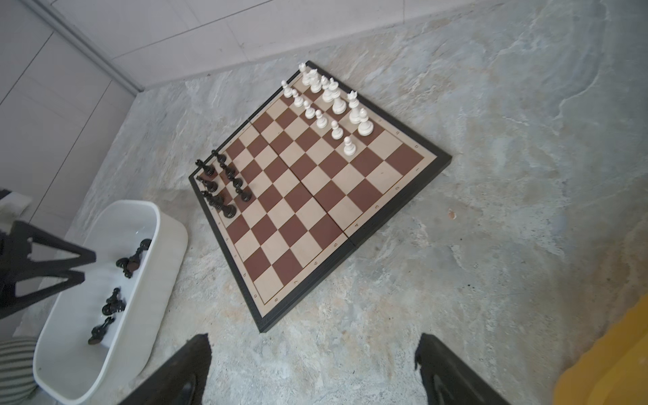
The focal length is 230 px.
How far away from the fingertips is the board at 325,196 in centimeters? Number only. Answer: 21.6
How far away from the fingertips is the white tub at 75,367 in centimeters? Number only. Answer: 43.4
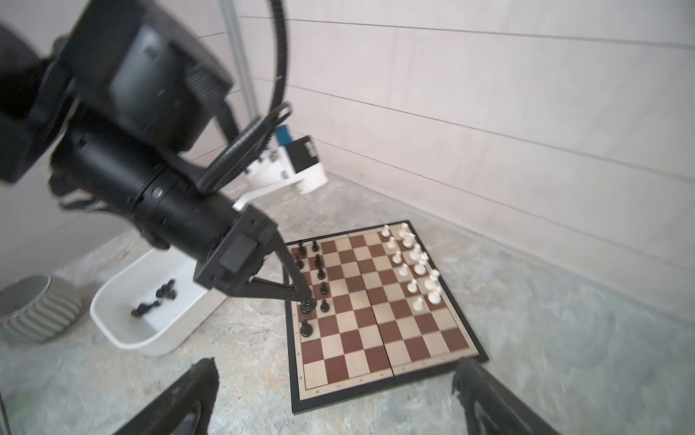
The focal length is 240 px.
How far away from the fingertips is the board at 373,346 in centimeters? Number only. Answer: 30.8
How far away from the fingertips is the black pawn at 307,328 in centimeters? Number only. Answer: 31.0
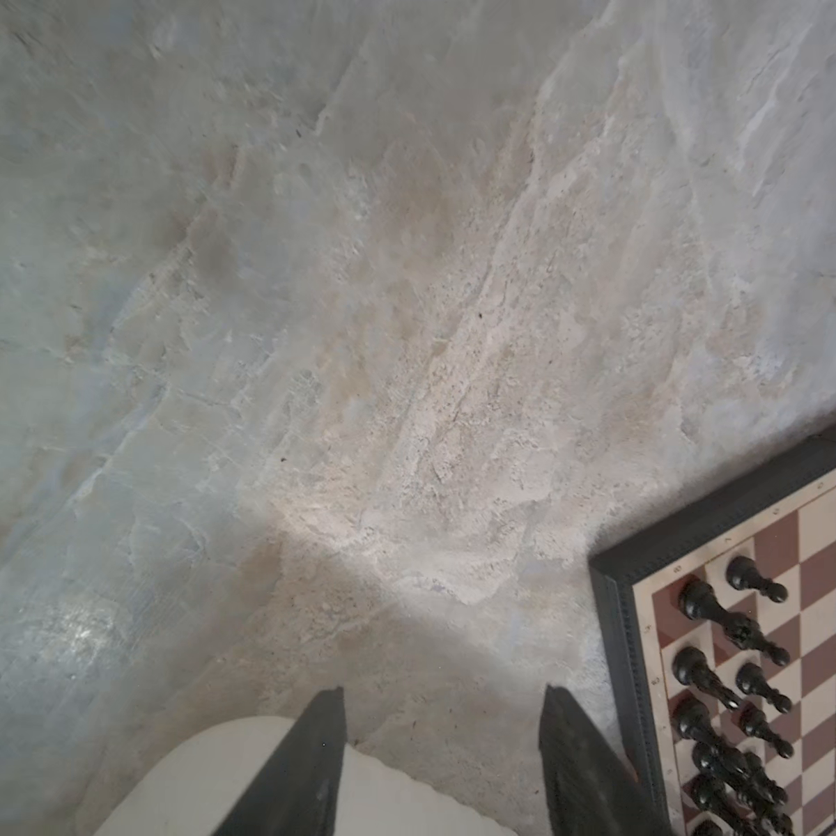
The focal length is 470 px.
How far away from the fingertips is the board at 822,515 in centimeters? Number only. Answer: 25.5
